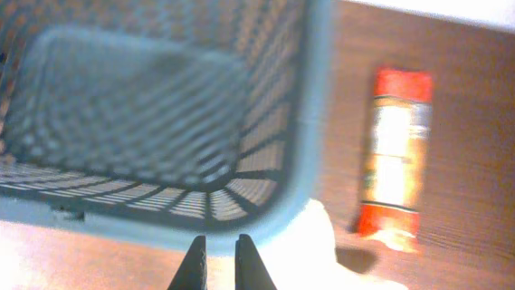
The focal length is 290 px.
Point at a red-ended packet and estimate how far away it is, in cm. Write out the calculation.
Position in the image: (388, 223)
Edges: (387, 245), (404, 71)
Span in pixels = sqrt((404 - 387)**2 + (245 - 71)**2) = 175 px
Actual span ~ 29.0 cm
Depth = focal length * actual span / span in pixels = 290 * 29.0 / 175 = 48.1 cm
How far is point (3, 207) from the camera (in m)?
0.199
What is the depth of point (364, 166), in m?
0.496
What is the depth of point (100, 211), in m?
0.202
